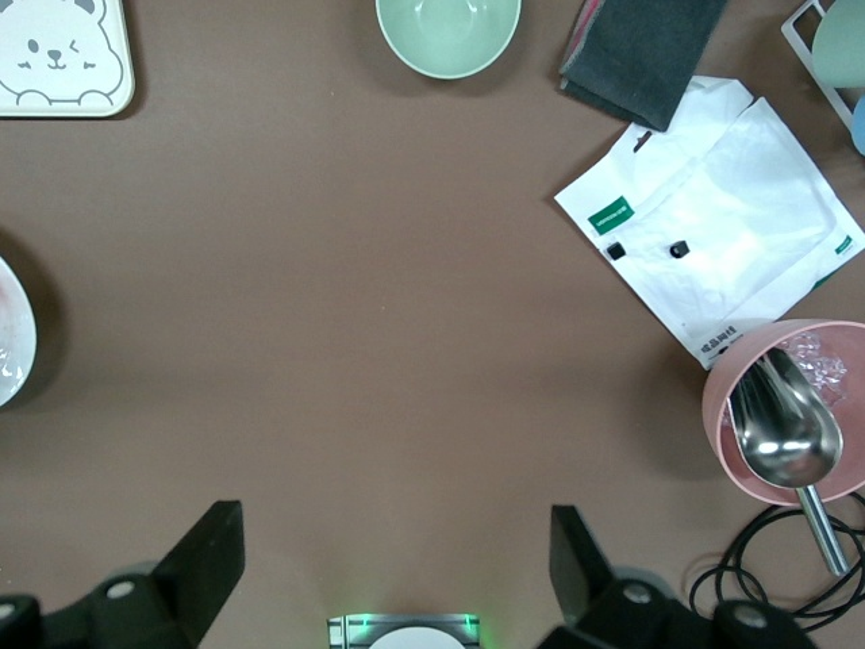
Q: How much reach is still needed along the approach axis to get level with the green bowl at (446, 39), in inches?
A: Roughly 13.5 inches ahead of the tips.
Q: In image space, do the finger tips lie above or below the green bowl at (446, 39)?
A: The finger tips appear below the green bowl at (446, 39) in the photo.
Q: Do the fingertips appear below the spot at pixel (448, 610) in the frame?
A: No.
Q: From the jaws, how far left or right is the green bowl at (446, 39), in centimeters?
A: Looks like 2.4 centimeters to the right.
